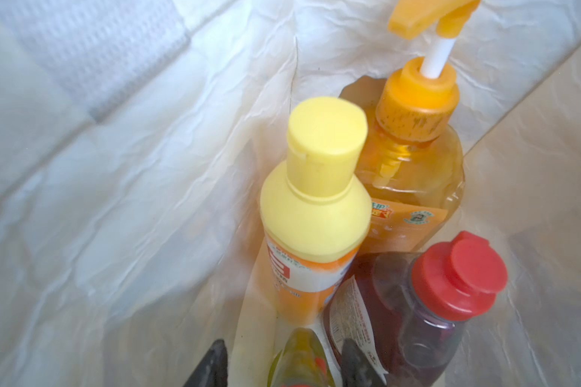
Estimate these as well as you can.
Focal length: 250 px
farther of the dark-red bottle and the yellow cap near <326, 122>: the dark-red bottle
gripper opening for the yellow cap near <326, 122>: 0.02 m
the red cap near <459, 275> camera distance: 0.09 m
